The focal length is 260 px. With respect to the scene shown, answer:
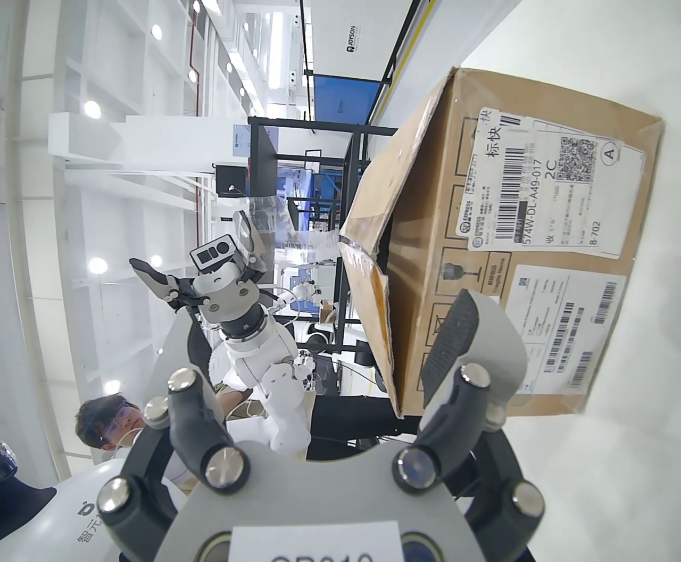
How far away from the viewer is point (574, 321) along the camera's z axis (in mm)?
185

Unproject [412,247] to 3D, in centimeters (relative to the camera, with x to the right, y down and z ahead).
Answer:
(6.4, -2.4, 20.7)

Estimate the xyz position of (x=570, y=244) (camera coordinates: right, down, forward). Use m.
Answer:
(0.167, -0.024, 0.170)

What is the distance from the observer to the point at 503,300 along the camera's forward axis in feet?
0.588

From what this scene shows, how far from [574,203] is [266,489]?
23.0 cm

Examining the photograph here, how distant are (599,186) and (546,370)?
0.141 m

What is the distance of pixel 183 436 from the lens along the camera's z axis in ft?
0.209

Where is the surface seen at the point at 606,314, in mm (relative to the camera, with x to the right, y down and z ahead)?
(213, 28, 184)

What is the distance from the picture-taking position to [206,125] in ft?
12.071

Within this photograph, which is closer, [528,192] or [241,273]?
[528,192]

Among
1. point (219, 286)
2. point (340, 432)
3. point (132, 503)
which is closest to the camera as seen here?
point (132, 503)

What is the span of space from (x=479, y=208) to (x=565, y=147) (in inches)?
2.75

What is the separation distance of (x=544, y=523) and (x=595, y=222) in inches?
11.39

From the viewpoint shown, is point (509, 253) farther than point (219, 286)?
No

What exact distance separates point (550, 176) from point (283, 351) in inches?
14.89

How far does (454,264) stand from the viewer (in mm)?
173

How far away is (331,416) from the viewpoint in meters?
0.928

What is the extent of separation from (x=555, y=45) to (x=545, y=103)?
19.3cm

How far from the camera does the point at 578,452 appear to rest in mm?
206

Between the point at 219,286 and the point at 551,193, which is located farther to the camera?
the point at 219,286

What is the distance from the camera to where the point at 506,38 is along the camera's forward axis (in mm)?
318

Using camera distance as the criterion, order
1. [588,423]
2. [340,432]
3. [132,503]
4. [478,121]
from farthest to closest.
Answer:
[340,432]
[588,423]
[478,121]
[132,503]

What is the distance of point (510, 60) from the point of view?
1.023ft
